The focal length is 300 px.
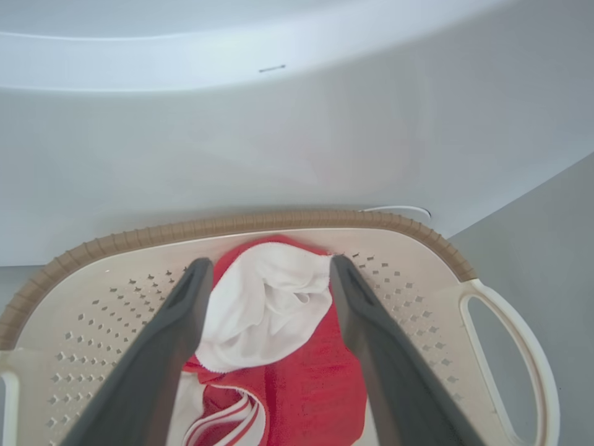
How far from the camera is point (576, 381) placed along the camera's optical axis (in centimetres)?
41.1

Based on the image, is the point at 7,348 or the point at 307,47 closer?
the point at 307,47

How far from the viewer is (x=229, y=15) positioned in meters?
0.101

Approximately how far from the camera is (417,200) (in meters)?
0.228

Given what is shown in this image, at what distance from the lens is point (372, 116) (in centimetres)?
13.8

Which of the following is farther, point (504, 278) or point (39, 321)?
point (504, 278)

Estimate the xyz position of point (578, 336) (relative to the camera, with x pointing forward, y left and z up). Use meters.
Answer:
(0.444, -0.392, -0.159)

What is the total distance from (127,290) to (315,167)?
0.153 m

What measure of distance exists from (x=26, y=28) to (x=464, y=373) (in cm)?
27.4

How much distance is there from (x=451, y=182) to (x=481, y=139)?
0.153ft

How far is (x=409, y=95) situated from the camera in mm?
130

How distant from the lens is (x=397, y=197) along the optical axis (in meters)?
0.219

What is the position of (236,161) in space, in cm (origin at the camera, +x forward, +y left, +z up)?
(15.4, 3.1, 3.1)

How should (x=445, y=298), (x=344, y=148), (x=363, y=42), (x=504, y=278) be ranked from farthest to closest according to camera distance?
(x=504, y=278)
(x=445, y=298)
(x=344, y=148)
(x=363, y=42)

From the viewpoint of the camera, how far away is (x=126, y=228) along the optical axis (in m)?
0.198

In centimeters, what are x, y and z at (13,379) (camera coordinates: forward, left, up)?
(16.0, 16.6, -9.3)

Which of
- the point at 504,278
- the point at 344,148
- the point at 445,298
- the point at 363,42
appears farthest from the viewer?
the point at 504,278

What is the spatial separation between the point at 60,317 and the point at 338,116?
0.205 m

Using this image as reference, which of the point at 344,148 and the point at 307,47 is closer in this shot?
the point at 307,47

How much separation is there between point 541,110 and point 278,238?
0.517ft

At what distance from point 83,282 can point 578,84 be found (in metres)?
0.288

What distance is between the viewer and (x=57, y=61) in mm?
101

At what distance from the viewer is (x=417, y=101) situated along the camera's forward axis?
0.441ft
